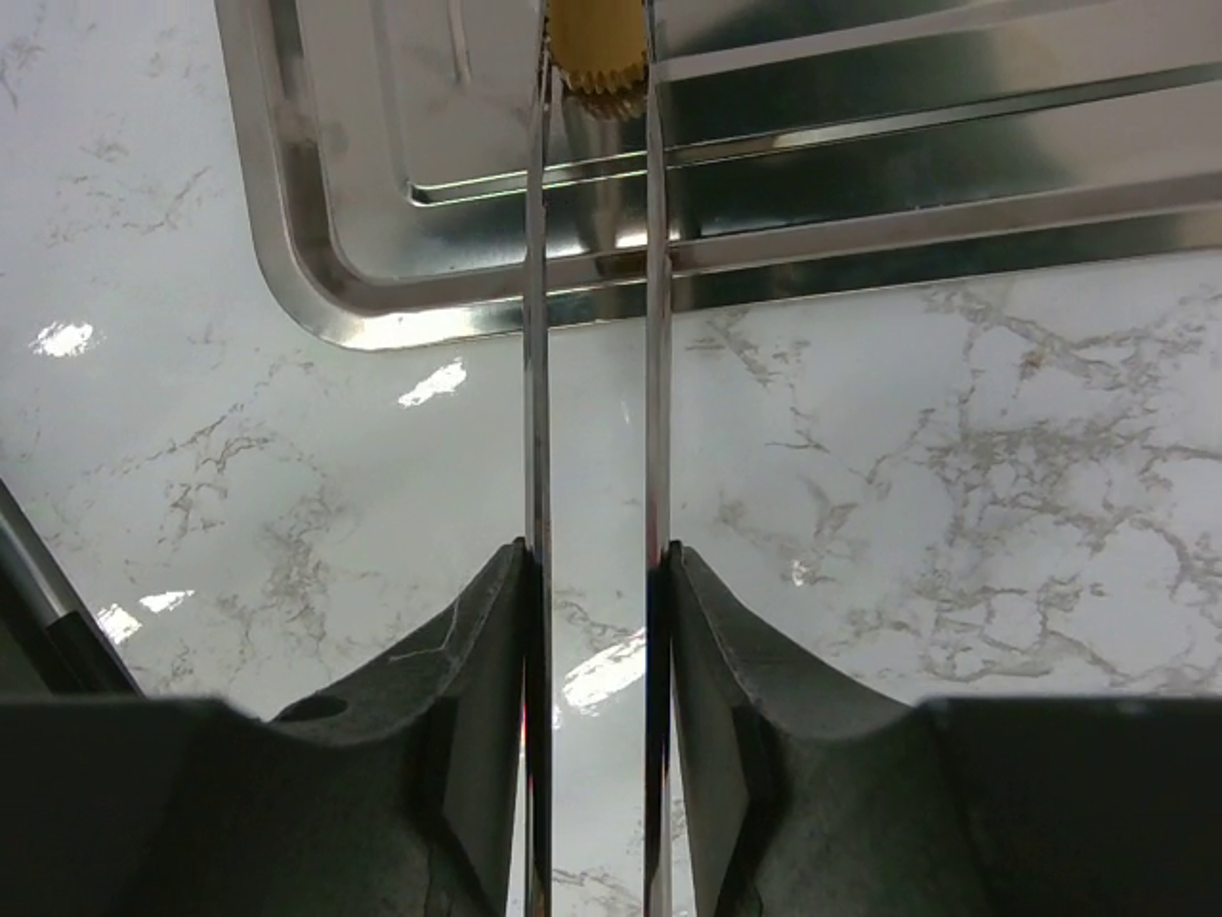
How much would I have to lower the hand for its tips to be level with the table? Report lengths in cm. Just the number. 7.2
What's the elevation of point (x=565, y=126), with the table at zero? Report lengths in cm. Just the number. 0.0
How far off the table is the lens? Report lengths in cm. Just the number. 21.4
